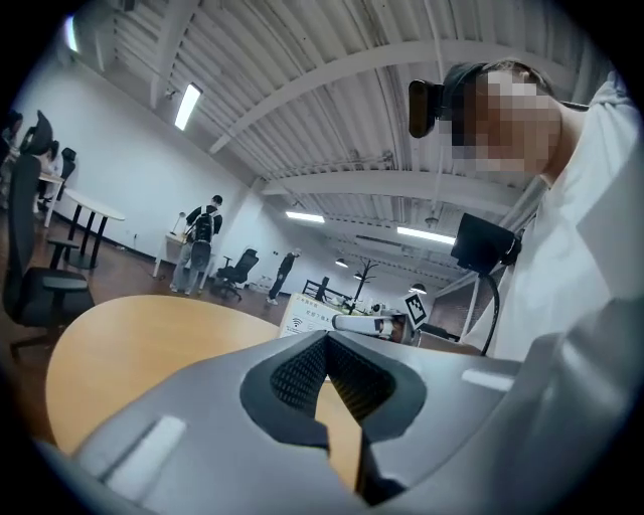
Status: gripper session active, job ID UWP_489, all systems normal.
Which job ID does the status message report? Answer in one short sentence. The job ID is UWP_489.
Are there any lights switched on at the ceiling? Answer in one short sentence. Yes, several ceiling lights are on.
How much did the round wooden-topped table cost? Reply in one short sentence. I can't tell the table's price from the photo.
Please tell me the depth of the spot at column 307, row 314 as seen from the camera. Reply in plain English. In this image, the depth of the spot at column 307, row 314 is roughly 0.7 ft.
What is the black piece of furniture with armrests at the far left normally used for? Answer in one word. Sitting
